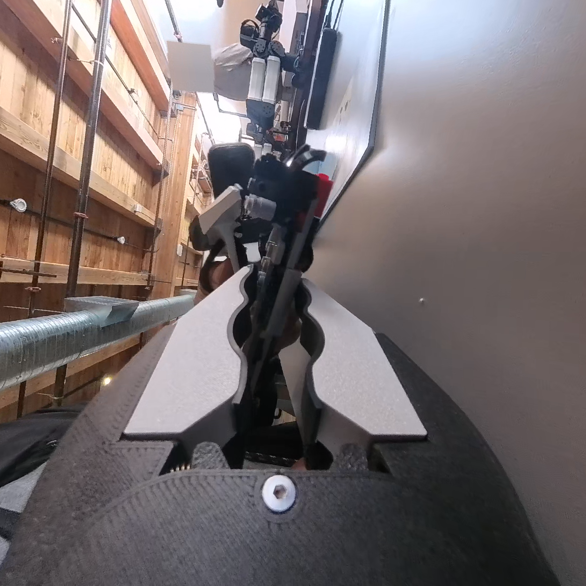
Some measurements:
Input: Looking from the camera, how much further away is the metal duct @ (36, 342) than the table @ (489, 218) in mm? A rough figure will do. Spell it out.
Output: one thousand nine hundred sixty millimetres
Input: How far is the metal duct @ (36, 342) to the assembly @ (284, 197) in mm? A rough figure will do. Spell it out.
Output: two thousand seven hundred ninety-nine millimetres
Input: From this vantage point, how far off is the surface at (506, 374) in mm? A rough figure will do. Spell it out.
Output: seventy-seven millimetres
Input: Tell me the distance between the table @ (489, 218) and the dark board @ (362, 110). Measure in mm. A rough figure will do. Spell it out.
Output: one hundred ninety-four millimetres
Input: Where along the depth axis is the assembly @ (284, 197), counting from the camera in mm? A rough figure will do. Spell it out.
Output: one hundred seventeen millimetres
Input: Give the depth of the dark board @ (362, 110) relative to the camera. Measure in mm. A rough figure will do. Spell it out.
Output: two hundred thirty-nine millimetres
